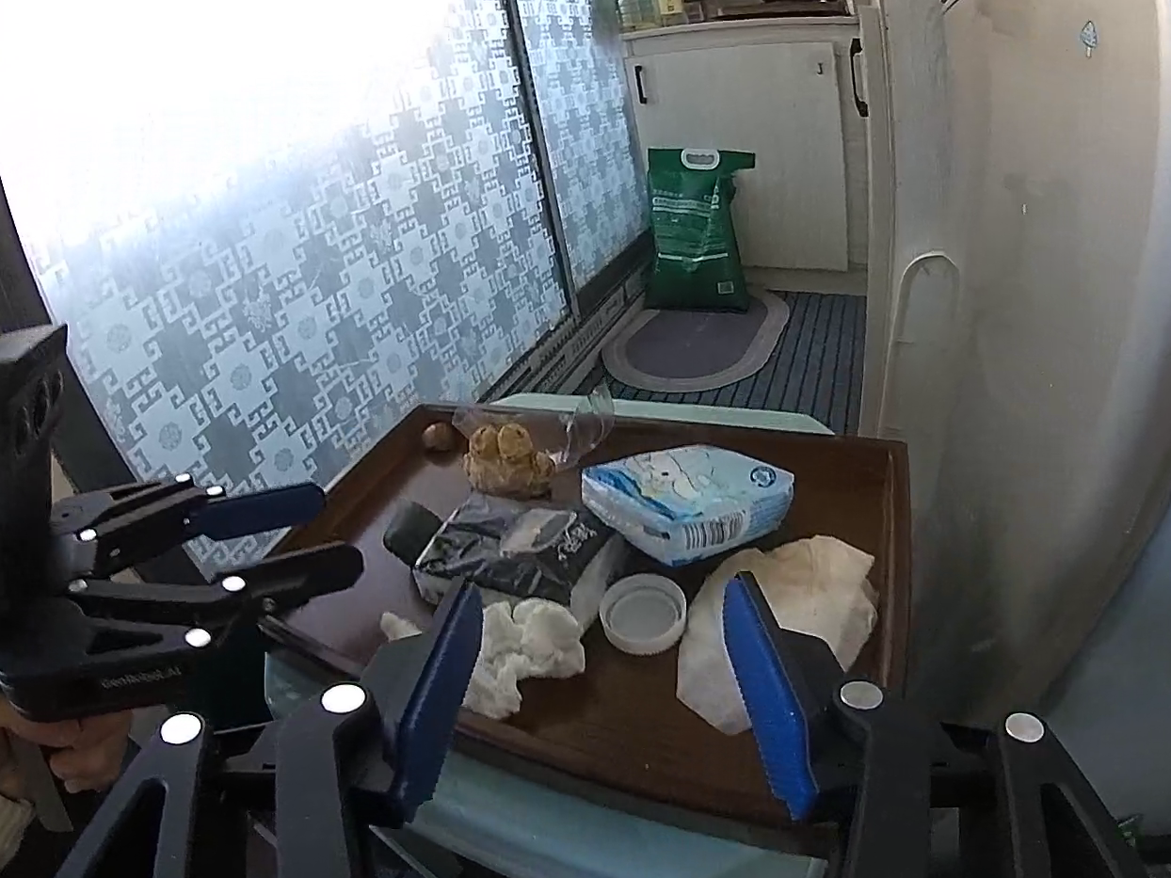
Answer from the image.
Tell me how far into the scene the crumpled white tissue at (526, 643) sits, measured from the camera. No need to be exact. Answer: 18 cm
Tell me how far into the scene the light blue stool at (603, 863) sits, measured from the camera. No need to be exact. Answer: 14 cm
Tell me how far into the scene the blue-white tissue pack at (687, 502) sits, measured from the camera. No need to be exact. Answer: 20 cm
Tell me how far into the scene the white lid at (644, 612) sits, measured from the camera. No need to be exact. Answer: 20 cm
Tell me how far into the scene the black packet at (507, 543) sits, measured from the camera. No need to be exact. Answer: 21 cm
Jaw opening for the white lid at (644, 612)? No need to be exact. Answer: 3 cm
